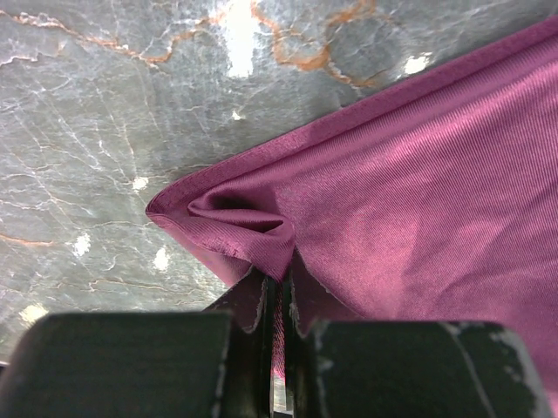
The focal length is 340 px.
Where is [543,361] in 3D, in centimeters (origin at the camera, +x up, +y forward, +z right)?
(-7.8, 17.4, 13.4)

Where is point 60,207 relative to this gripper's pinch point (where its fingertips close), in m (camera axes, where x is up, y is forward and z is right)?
(0.020, 0.012, -0.105)

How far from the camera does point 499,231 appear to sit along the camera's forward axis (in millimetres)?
128

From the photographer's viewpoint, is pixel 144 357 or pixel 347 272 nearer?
pixel 144 357

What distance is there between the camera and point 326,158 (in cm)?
11.7

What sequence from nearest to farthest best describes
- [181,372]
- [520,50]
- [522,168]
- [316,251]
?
[181,372] < [520,50] < [522,168] < [316,251]

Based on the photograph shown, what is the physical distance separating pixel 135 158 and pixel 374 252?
0.105 meters

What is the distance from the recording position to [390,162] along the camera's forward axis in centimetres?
11.3

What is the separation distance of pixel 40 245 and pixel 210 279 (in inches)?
3.78

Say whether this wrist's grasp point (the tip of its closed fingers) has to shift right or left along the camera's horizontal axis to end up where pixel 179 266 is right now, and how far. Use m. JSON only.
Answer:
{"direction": "left", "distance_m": 0.053}

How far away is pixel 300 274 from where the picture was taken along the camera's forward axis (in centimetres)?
11.0

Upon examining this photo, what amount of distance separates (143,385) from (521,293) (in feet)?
0.546

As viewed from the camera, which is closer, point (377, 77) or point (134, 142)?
point (377, 77)

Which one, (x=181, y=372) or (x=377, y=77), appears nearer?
(x=181, y=372)

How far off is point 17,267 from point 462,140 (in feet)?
0.803

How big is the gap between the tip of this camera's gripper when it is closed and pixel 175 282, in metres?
0.072

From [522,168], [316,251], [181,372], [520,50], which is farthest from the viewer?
[316,251]

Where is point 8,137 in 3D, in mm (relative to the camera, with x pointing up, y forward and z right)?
(30, 137, -112)

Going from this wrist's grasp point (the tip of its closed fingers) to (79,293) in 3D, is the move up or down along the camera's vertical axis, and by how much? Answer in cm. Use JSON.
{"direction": "down", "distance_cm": 3.4}

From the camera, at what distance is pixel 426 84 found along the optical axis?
0.098 m

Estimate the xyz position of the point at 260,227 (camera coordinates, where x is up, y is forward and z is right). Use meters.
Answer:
(-0.007, 0.133, -0.009)

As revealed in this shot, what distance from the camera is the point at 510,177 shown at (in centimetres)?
11.3

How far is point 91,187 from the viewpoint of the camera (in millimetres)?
149

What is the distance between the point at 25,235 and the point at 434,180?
20.2 centimetres

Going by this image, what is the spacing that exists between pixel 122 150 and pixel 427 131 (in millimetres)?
110

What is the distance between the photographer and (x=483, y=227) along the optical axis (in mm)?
128

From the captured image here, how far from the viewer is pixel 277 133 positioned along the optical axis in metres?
0.117
